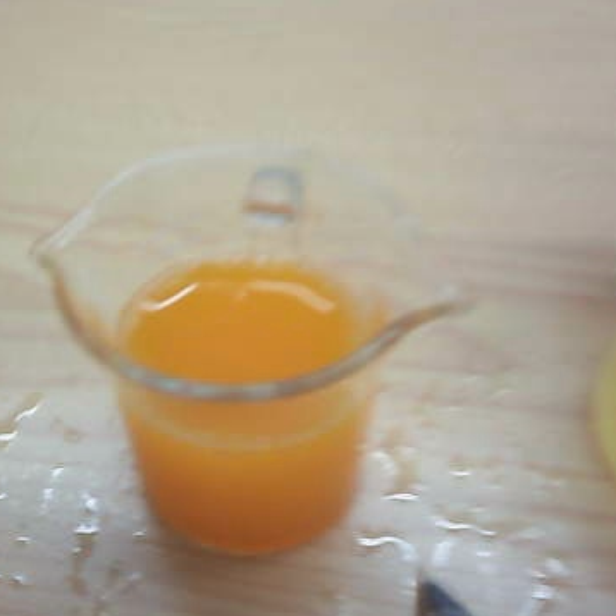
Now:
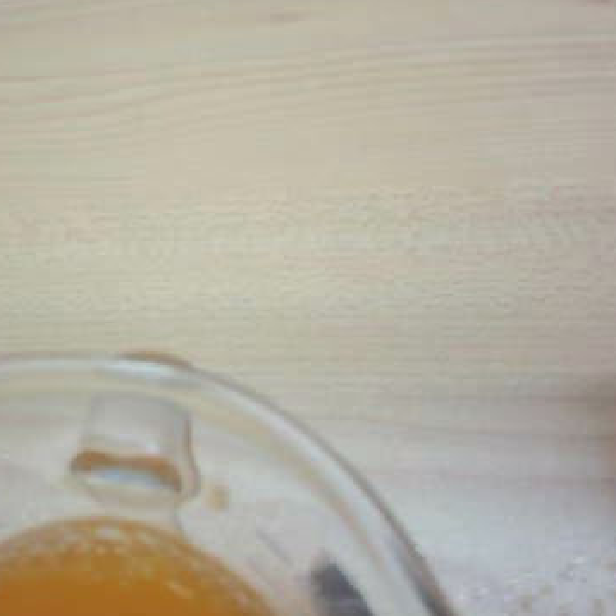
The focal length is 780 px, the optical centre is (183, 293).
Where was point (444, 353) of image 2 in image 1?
[467, 218]
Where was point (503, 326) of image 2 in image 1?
[510, 206]
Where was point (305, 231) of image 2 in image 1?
[381, 136]
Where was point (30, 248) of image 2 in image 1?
[183, 129]
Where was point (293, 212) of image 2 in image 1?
[374, 123]
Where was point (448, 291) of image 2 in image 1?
[476, 182]
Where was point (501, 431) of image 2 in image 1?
[497, 264]
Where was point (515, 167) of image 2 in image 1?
[539, 109]
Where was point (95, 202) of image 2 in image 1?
[230, 103]
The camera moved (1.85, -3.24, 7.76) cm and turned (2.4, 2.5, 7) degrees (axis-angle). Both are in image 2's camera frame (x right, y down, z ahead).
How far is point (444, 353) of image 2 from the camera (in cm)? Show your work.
Match in image 1: (467, 218)
Lens distortion: small
With the camera's turn undone = (467, 218) rotated by (-2.4, -2.5, -7) degrees = (419, 220)
Shift in y = 220 - 353 = -133 px
Pixels from centre = 220 - 293 = -73 px
Depth = (focal length * move down - pixels from centre * move ahead) / shift = (780 * (-3.24) - (-73) * 7.76) / (-133) = (-2527.2 - (-566.48)) / (-133) = -1960.72 / (-133) = 14.7 cm
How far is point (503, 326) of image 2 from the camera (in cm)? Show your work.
Match in image 1: (510, 206)
Lens distortion: small
With the camera's turn undone = (510, 206) rotated by (-2.4, -2.5, -7) degrees = (459, 204)
Shift in y = 204 - 326 = -122 px
Pixels from centre = 204 - 293 = -89 px
Depth = (focal length * move down - pixels from centre * move ahead) / shift = (780 * (-3.24) - (-89) * 7.76) / (-122) = (-2527.2 - (-690.64)) / (-122) = -1836.56 / (-122) = 15.1 cm
